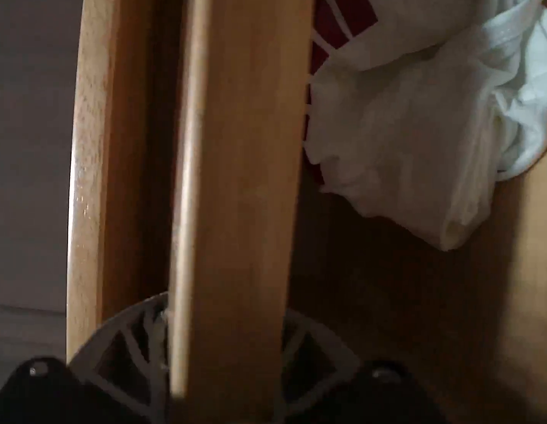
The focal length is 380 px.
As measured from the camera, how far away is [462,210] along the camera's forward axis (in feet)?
0.612

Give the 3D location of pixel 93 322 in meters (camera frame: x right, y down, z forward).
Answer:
(-0.066, 0.042, 0.130)

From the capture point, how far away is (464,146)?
0.176 metres

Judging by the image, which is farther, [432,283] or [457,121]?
[432,283]

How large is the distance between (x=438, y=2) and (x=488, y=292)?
0.523 feet

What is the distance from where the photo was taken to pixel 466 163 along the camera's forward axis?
0.178m

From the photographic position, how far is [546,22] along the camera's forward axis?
0.152 m

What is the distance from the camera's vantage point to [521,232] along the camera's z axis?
7.11 inches

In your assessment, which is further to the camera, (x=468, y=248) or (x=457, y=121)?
(x=468, y=248)

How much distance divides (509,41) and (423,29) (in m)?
0.053

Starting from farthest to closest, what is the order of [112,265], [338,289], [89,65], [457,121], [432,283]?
1. [338,289]
2. [432,283]
3. [457,121]
4. [112,265]
5. [89,65]

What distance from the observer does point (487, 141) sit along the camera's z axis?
176mm

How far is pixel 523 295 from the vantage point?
177mm

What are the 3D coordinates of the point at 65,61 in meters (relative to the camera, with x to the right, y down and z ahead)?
(-0.509, -0.372, 0.828)

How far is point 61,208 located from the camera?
2.886 feet

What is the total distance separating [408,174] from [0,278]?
3.435 feet

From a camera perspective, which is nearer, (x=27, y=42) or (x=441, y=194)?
(x=441, y=194)

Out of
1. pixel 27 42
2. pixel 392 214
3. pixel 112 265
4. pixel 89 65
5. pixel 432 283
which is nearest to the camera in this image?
pixel 89 65

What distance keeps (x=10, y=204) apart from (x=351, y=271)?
898mm

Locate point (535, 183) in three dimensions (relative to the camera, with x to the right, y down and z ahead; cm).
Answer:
(12.4, -1.3, 17.3)

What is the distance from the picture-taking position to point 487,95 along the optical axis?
0.169 meters

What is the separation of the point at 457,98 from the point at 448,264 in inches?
4.13

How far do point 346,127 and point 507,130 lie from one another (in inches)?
3.34
